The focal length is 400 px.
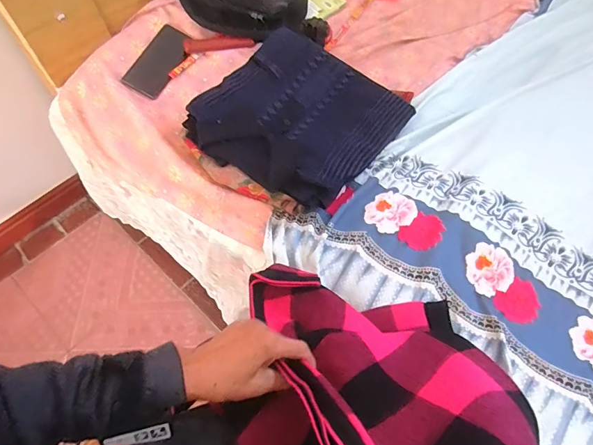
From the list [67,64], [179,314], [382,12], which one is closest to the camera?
[67,64]

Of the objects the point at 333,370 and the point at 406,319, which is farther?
the point at 406,319

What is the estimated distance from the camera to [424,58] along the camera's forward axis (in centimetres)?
89.1

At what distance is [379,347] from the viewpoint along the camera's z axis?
498 millimetres

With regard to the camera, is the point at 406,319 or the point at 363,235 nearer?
the point at 406,319

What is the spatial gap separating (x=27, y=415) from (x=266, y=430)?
0.752 feet

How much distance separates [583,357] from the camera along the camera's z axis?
0.59 m

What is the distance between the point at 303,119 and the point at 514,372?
53.5cm

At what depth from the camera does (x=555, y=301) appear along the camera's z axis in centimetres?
63.8

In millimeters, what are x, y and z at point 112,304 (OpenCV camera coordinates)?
(-499, 223, 1092)

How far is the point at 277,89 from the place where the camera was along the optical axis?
0.76 meters

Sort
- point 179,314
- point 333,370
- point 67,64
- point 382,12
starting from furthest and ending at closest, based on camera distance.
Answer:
point 179,314, point 382,12, point 67,64, point 333,370

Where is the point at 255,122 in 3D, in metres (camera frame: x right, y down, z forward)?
(-0.074, -0.181, 0.733)

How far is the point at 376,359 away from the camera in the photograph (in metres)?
0.48

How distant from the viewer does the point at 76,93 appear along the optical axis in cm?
78.5

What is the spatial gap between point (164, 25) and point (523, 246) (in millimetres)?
794

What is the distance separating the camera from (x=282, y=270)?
0.59 meters

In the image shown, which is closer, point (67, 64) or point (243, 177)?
point (243, 177)

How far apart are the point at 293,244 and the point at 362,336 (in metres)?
0.21

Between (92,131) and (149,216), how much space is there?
22.2 cm

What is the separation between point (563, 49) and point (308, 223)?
710mm

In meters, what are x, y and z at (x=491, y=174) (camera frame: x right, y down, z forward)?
(0.343, -0.085, 0.708)

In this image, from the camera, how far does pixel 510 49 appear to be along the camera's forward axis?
905 millimetres
